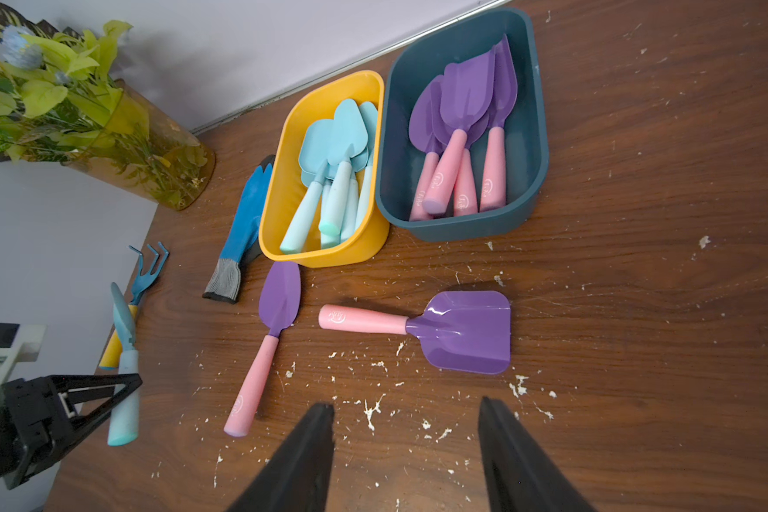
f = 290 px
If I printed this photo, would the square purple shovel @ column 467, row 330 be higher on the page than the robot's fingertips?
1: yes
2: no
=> 1
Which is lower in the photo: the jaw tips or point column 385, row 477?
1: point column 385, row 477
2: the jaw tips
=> 1
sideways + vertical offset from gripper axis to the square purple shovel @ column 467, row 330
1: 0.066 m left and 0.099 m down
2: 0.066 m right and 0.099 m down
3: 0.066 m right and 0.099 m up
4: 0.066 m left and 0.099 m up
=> 2
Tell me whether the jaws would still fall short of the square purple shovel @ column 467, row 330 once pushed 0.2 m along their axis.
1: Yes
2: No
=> 2
